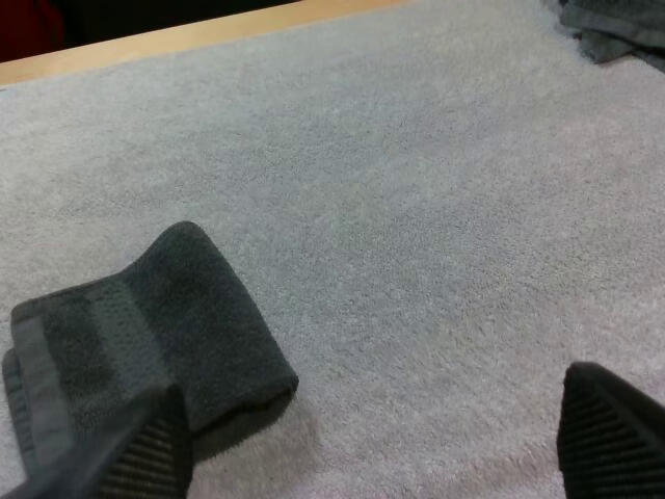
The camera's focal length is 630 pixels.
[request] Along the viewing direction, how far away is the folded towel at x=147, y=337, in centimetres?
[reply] 35.2
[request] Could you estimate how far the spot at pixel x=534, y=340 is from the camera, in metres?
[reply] 0.372
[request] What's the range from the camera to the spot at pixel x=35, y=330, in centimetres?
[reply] 36.4
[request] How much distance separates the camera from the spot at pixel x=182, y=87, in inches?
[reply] 22.9
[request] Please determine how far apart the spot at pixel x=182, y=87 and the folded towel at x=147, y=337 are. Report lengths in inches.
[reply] 12.1
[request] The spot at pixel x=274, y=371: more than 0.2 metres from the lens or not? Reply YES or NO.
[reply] YES
